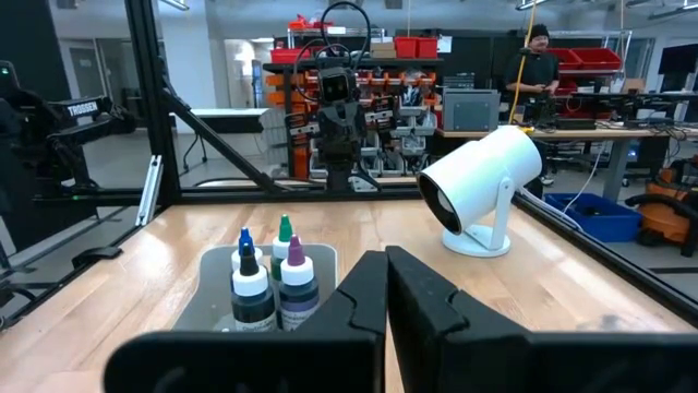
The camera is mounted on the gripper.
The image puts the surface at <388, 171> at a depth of 2.29 m.
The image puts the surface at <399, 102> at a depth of 2.18 m.
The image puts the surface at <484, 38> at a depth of 3.53 m.
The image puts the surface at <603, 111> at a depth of 2.64 m.
